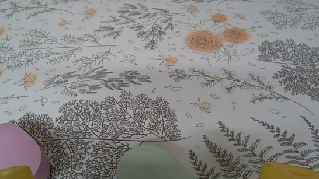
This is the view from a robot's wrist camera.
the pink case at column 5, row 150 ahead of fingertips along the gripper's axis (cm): 5.4
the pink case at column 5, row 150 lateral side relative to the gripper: left
